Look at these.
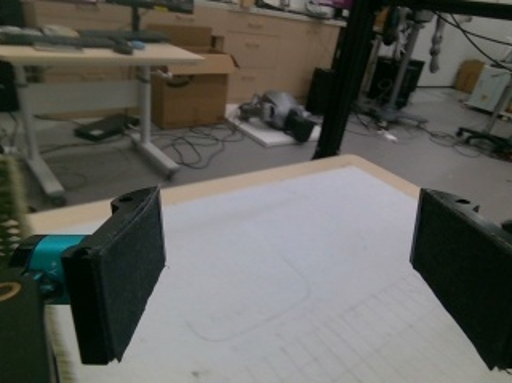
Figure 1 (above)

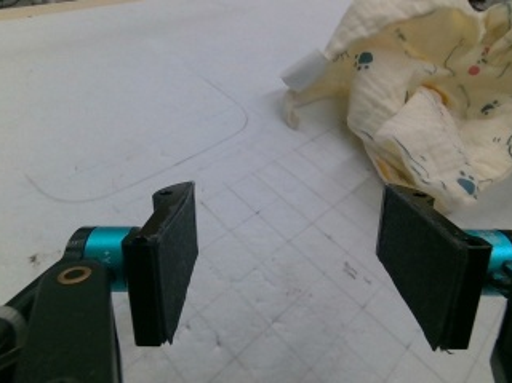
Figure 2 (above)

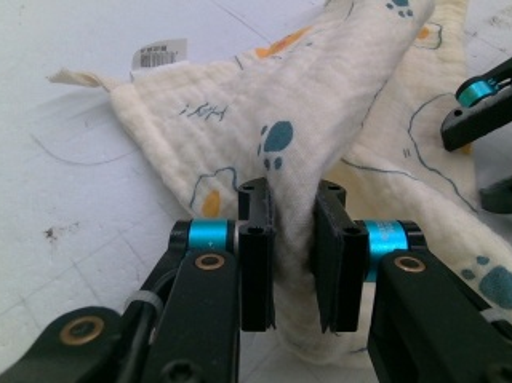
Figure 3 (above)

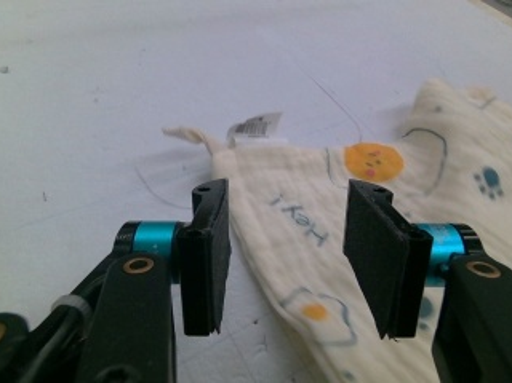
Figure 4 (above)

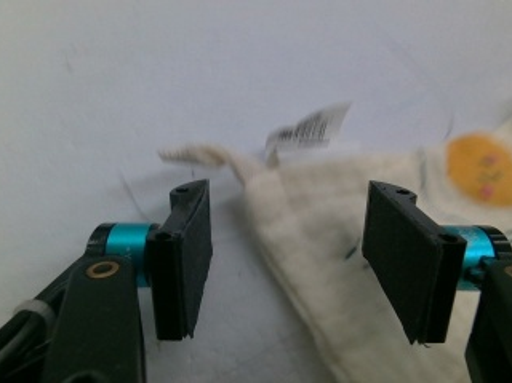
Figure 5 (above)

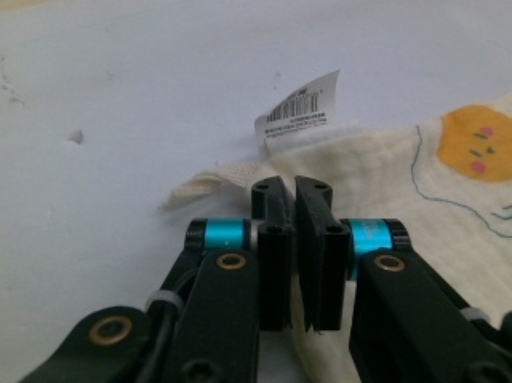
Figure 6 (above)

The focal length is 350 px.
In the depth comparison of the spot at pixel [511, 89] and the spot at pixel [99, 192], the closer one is the spot at pixel [99, 192].
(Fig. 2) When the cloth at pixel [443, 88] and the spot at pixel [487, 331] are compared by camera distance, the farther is the cloth at pixel [443, 88].
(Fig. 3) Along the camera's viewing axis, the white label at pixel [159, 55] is 0.200 m out.
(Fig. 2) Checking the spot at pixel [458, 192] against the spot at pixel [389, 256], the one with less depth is the spot at pixel [389, 256].
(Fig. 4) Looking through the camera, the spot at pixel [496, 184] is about 0.207 m away.
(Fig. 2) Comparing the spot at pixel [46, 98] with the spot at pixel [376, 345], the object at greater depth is the spot at pixel [46, 98].
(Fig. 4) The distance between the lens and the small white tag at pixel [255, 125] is 0.214 m.
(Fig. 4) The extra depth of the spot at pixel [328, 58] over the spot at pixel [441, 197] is 0.086 m.
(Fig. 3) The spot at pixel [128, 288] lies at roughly 0.129 m from the camera.
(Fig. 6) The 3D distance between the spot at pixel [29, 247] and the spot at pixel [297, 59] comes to 0.129 m.
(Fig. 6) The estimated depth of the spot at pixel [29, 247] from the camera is 0.110 m.
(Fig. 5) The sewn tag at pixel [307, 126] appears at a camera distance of 0.141 m.
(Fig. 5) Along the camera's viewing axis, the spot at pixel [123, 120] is 0.131 m out.
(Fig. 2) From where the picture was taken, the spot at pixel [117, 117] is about 0.230 m away.
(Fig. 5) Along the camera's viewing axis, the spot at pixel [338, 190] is 0.108 m out.
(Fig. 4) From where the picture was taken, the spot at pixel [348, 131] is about 0.230 m away.
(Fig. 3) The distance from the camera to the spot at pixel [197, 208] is 0.135 m.
